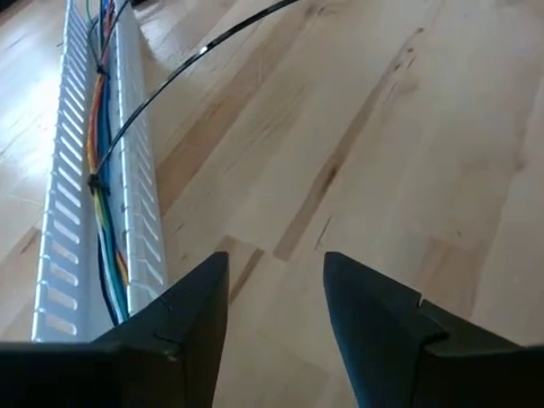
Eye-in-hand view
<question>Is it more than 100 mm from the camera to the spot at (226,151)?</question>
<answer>yes</answer>
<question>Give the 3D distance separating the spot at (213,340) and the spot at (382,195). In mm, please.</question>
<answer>approximately 166 mm</answer>
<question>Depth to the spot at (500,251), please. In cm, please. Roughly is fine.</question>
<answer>approximately 19 cm</answer>
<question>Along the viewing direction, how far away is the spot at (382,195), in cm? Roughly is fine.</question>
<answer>approximately 22 cm</answer>
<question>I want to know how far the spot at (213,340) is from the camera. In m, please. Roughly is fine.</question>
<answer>approximately 0.08 m</answer>
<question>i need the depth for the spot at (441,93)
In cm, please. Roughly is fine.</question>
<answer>approximately 26 cm</answer>
